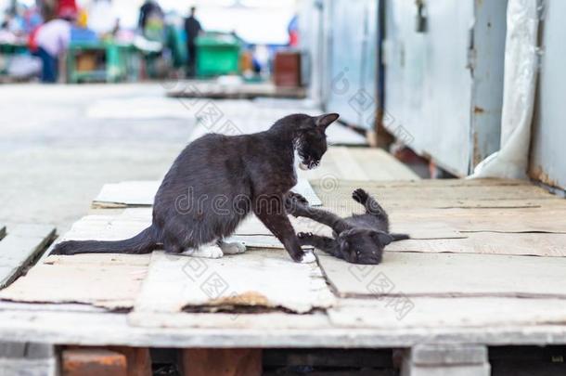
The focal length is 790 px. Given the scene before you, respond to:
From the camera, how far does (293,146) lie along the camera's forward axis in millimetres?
2852

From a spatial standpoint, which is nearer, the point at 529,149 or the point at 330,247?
the point at 330,247

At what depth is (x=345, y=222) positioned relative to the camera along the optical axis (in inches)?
114

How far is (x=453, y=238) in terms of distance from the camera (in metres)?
3.09

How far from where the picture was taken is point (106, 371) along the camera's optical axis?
2.02m

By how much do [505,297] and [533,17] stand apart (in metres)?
2.27

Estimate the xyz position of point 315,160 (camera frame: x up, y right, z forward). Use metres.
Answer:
(0.10, 0.12, 2.96)

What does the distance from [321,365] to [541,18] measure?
8.25 feet

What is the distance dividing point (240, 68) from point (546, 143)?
19.2 meters

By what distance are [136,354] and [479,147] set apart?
3.02 m

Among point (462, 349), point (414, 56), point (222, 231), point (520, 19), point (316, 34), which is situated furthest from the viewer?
point (316, 34)

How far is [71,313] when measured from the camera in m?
2.15

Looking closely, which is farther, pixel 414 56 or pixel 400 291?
pixel 414 56

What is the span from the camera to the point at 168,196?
9.03ft

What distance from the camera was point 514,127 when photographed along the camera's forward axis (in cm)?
426

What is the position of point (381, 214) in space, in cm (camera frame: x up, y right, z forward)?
(-11, 39, 314)

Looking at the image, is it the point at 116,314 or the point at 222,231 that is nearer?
the point at 116,314

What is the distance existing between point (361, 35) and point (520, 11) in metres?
4.40

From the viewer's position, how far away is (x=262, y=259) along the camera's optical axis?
273cm

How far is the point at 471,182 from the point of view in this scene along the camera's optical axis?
4.37m

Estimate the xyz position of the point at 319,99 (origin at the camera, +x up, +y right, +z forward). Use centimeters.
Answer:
(133, 55, 1194)

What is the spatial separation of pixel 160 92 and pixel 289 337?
1329 centimetres

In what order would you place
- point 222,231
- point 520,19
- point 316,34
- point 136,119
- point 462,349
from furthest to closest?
1. point 316,34
2. point 136,119
3. point 520,19
4. point 222,231
5. point 462,349
